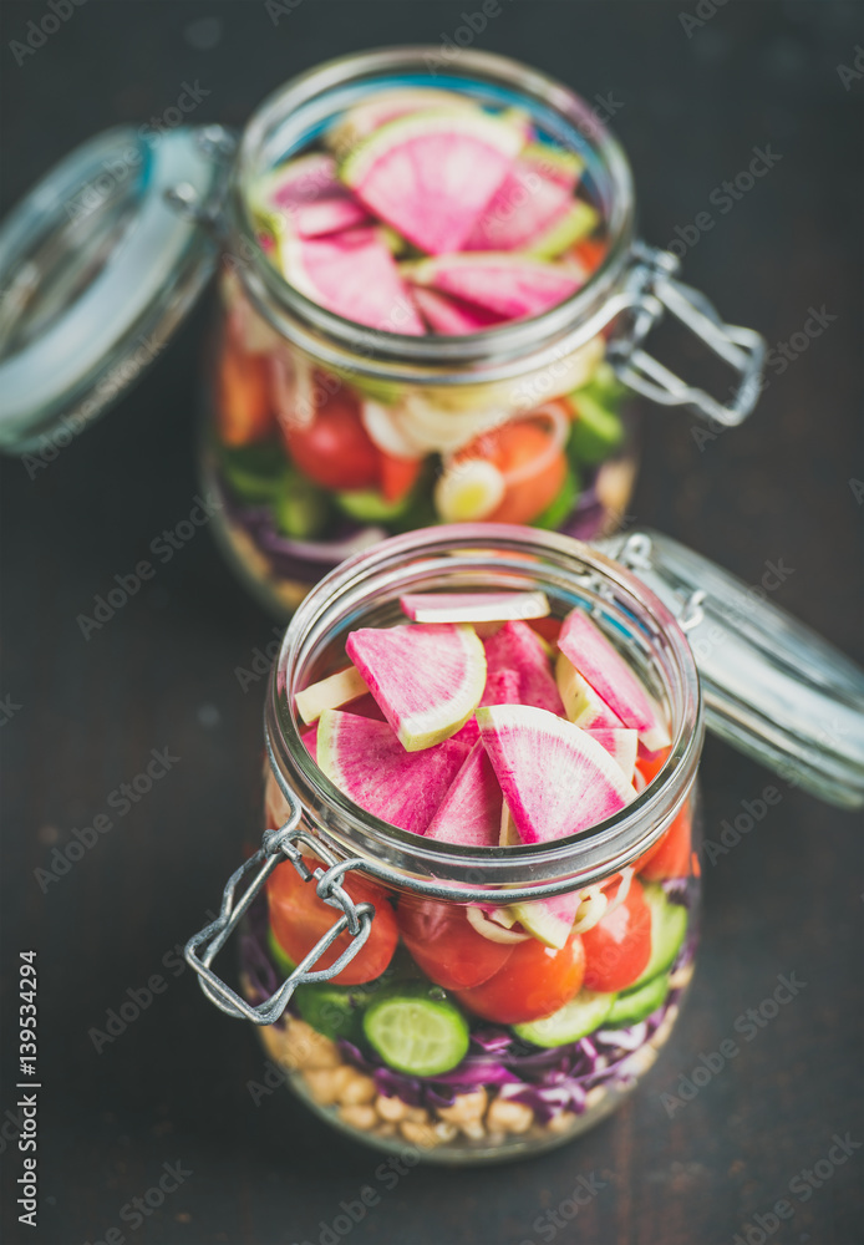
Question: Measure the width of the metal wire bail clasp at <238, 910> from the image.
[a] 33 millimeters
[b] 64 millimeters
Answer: a

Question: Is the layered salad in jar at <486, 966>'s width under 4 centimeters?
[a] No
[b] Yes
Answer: a

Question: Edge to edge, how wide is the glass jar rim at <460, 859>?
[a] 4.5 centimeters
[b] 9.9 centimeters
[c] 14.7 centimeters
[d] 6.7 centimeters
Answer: b

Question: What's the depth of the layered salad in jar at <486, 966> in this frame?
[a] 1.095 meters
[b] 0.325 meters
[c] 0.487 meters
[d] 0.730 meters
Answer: c

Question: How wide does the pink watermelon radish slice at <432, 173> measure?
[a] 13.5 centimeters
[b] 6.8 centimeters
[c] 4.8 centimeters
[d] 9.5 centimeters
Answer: c

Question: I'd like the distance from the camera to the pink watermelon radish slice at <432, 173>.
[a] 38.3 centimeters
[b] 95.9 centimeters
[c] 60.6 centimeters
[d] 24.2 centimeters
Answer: c

